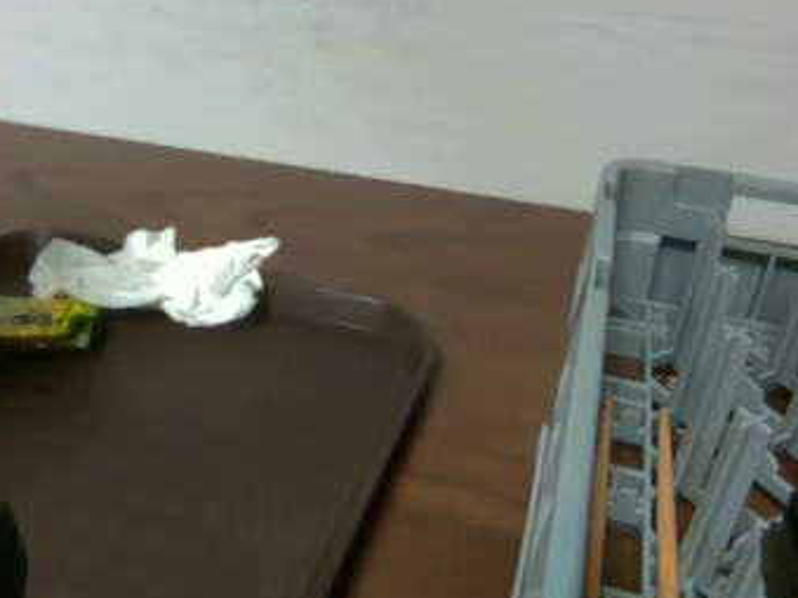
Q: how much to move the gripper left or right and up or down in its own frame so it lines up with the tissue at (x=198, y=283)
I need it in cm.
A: The sideways and vertical offset from the gripper's axis to the tissue at (x=198, y=283) is 10.6 cm to the left and 10.8 cm down.
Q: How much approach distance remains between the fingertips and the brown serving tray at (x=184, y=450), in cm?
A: 21.0 cm from the fingertips.
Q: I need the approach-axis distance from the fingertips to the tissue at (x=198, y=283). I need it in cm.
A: I'd say 31.7 cm.
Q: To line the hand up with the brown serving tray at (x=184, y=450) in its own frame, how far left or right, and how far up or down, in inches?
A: To center the brown serving tray at (x=184, y=450) on the tool axis, the gripper moves 3.6 in to the left and 5.6 in down.
